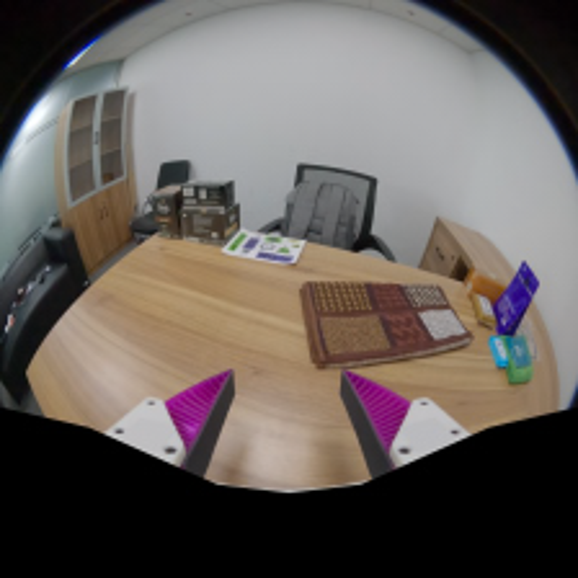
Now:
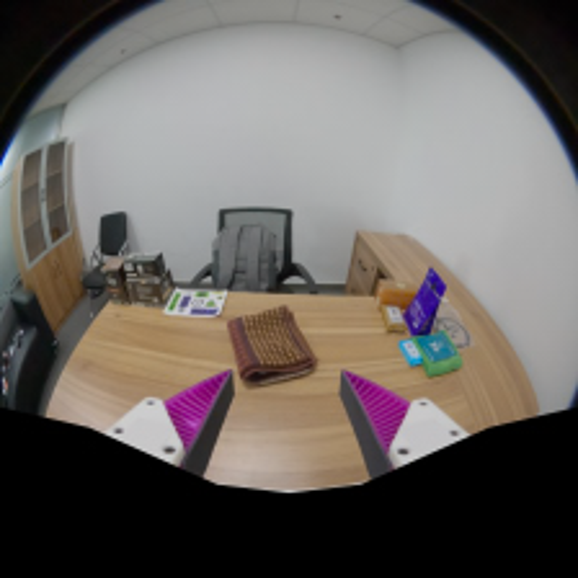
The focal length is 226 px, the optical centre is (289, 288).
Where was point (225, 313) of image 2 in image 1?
[301, 263]
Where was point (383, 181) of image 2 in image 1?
[463, 174]
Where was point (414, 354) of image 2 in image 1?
[501, 355]
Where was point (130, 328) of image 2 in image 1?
[174, 264]
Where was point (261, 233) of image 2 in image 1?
[344, 194]
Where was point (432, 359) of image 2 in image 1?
[516, 364]
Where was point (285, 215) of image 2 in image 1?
[369, 182]
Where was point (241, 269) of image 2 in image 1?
[316, 228]
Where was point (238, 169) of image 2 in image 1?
[319, 131]
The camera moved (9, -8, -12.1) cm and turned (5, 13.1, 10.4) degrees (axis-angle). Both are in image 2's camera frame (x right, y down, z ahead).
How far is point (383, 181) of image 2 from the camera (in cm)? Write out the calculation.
In image 1: (463, 174)
Lens distortion: too large to triangulate
Depth by eye ~ 156.6 cm
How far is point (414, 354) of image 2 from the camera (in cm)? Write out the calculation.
In image 1: (501, 355)
Lens distortion: too large to triangulate
Depth by eye ~ 51.8 cm
